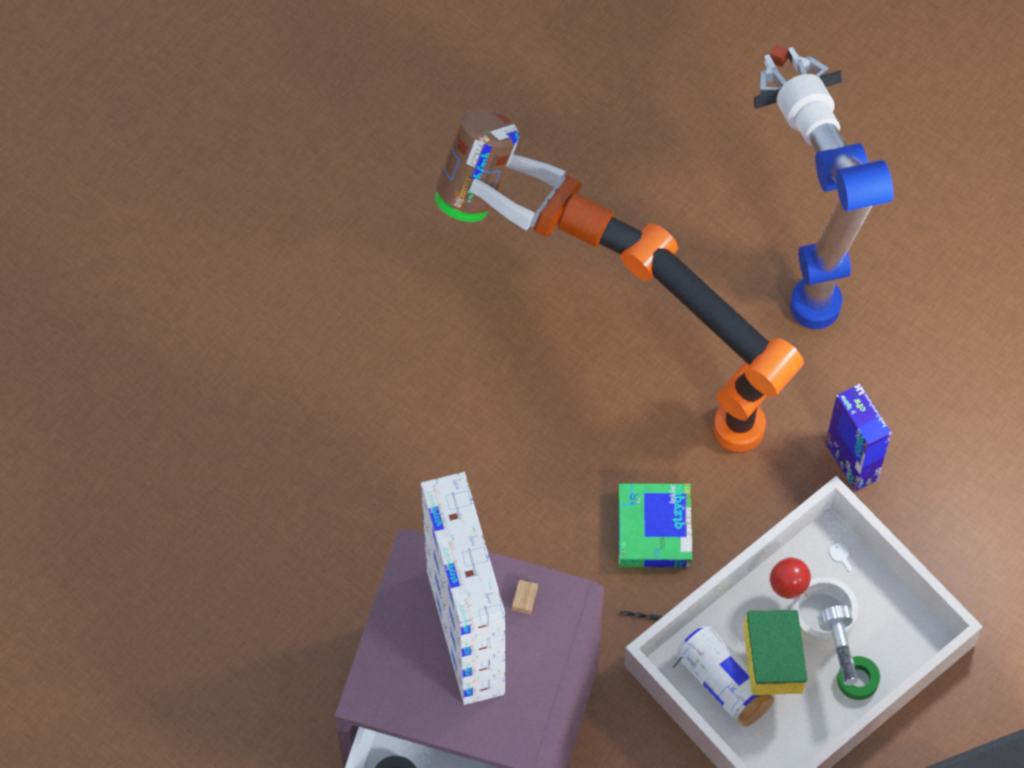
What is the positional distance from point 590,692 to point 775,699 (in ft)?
0.85

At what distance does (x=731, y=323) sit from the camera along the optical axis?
168.25 inches

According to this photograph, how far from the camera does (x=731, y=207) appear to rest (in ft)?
15.27

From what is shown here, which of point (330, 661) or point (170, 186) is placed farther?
point (170, 186)

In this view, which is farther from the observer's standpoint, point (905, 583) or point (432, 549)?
point (905, 583)

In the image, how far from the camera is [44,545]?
442.4 centimetres

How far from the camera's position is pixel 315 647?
4.36 meters

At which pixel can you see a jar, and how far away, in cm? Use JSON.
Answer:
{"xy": [723, 675], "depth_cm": 427.2}

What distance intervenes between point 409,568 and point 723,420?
0.63 m

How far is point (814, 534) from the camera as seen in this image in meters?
4.43

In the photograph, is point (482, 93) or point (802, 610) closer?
point (802, 610)

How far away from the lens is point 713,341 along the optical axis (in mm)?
4561

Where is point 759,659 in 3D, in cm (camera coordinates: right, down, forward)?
(34.2, 38.1, 424.3)

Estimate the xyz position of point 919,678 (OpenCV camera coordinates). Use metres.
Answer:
(0.565, 0.409, 4.260)

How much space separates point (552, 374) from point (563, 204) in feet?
0.94

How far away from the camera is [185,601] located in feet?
14.39

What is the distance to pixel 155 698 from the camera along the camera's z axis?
432.6cm

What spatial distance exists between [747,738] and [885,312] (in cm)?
70.4
